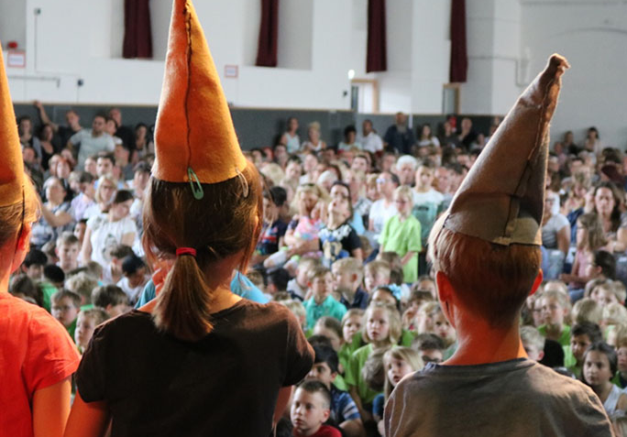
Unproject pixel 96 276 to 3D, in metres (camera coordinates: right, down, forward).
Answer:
(-1.25, 0.33, 6.32)

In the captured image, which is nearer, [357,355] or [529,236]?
[529,236]

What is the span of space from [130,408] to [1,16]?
12.3 m

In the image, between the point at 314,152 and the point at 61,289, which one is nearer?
the point at 61,289

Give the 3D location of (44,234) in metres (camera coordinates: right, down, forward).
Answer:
(-1.96, 0.11, 7.98)

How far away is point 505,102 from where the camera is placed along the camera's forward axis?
19.7 m

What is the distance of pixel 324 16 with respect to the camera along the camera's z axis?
1670cm

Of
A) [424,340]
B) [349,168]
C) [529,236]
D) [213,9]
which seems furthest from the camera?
[213,9]

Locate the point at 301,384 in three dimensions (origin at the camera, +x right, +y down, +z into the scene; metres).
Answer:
(-0.05, 0.65, 4.30)

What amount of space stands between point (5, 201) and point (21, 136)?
1022 centimetres

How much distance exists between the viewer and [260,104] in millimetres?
15953

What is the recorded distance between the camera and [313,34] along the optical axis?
54.2 ft

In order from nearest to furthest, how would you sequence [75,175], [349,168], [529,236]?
1. [529,236]
2. [75,175]
3. [349,168]

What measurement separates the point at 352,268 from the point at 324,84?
10722mm

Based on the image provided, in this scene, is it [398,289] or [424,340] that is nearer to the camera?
[424,340]

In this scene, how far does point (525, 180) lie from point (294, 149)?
1385 cm

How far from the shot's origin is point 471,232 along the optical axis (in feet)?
5.28

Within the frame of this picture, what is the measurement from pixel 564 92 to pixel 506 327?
59.7 ft

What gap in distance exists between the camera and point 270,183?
8.85m

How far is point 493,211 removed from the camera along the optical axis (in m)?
1.61

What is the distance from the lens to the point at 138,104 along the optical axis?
47.0 ft

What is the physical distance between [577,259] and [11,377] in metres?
5.71

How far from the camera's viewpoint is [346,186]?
294 inches
